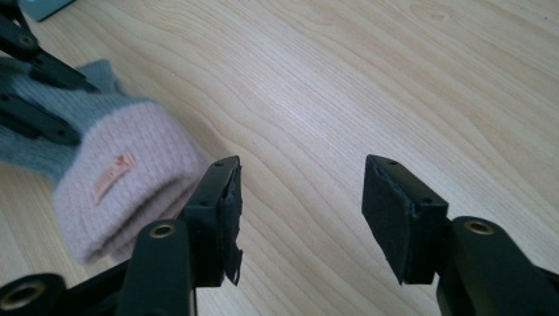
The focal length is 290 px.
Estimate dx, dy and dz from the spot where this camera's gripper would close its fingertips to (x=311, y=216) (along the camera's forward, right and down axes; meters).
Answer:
(0.063, 0.011, 0.029)

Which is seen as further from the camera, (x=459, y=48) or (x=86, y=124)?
(x=459, y=48)

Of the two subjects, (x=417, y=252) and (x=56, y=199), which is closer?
(x=417, y=252)

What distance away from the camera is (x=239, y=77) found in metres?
0.221

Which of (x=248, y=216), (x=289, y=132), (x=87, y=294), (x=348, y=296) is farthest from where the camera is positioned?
(x=289, y=132)

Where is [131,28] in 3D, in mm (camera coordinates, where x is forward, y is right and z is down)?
(252, -131, -115)

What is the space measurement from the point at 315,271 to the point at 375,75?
0.144 metres

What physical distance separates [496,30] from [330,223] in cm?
19.9

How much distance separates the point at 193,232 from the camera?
70 mm

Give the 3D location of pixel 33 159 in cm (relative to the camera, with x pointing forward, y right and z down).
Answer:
(17.7, -15.2, 0.1)

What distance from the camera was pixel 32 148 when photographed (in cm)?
17.3

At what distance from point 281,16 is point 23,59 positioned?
0.179 m

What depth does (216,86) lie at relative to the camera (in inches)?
8.63

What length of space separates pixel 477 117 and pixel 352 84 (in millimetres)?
87

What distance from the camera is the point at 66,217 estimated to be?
15.2 centimetres

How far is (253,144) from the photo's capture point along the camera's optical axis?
0.198 metres

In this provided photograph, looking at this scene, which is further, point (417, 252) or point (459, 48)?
point (459, 48)

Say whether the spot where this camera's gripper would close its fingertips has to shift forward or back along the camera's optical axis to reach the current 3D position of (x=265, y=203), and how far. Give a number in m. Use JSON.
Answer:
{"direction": "forward", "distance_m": 0.068}

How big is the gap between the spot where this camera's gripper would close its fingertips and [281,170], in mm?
77

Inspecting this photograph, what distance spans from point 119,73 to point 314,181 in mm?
182

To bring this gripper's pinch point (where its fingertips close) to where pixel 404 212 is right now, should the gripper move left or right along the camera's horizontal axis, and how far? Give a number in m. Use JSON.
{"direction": "right", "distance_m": 0.023}

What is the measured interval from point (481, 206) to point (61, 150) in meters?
0.254

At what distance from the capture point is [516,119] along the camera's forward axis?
0.622 ft

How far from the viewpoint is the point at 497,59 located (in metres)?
0.209

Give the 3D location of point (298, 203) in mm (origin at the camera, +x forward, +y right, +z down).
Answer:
(179, 12, 29)

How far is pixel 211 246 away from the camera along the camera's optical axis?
0.071 meters

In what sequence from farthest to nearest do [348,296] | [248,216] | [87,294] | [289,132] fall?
[289,132]
[248,216]
[348,296]
[87,294]
